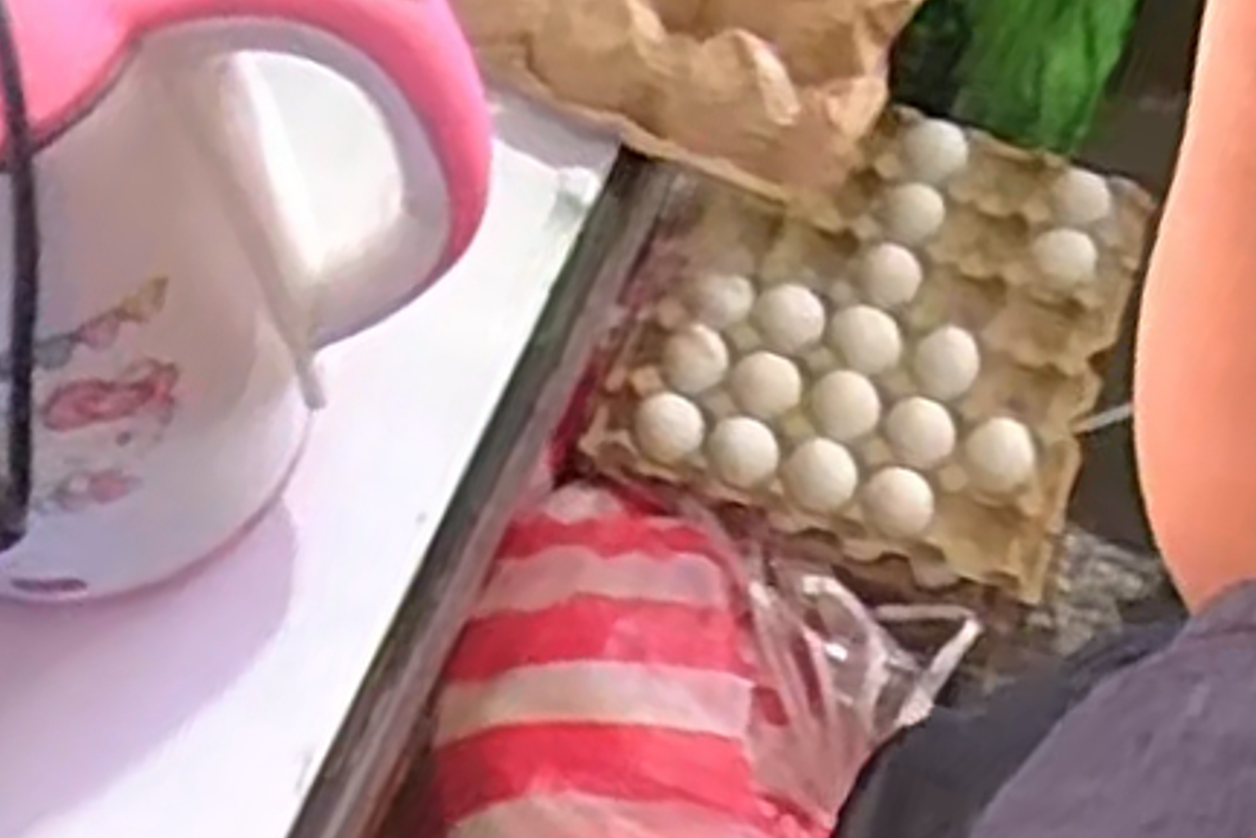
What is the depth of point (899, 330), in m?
1.167
